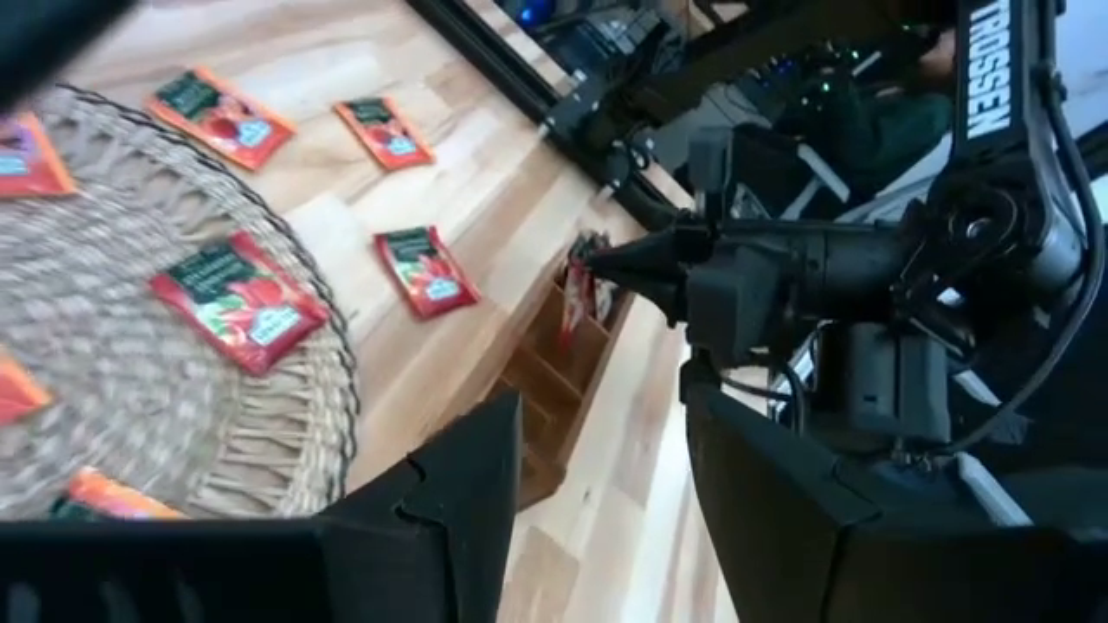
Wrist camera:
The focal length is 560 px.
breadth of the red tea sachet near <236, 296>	7.3 cm
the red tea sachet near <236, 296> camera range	31.8 cm
